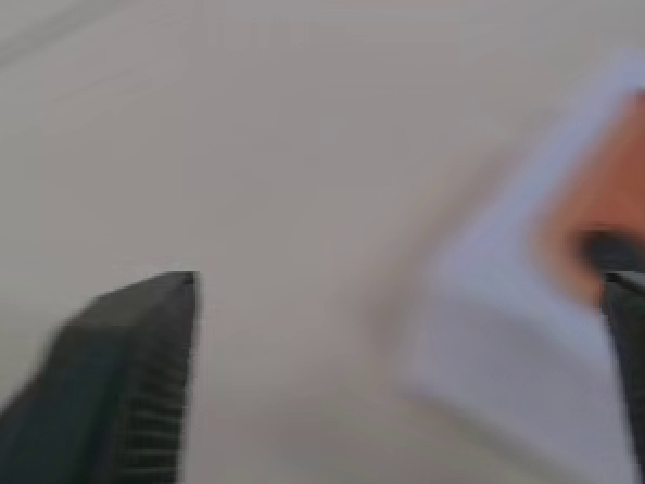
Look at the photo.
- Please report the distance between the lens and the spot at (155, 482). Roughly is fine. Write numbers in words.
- eight centimetres
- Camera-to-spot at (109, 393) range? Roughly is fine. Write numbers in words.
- seven centimetres
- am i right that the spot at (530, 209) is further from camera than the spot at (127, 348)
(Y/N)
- Y
